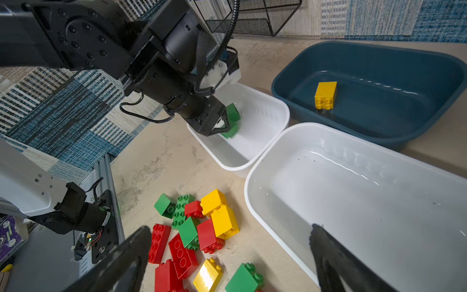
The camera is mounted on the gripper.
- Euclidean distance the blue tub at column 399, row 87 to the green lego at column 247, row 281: 38.3 cm
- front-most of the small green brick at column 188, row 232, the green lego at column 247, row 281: The green lego
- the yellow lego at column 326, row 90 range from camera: 31.9 cm
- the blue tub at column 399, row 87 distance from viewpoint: 28.3 cm
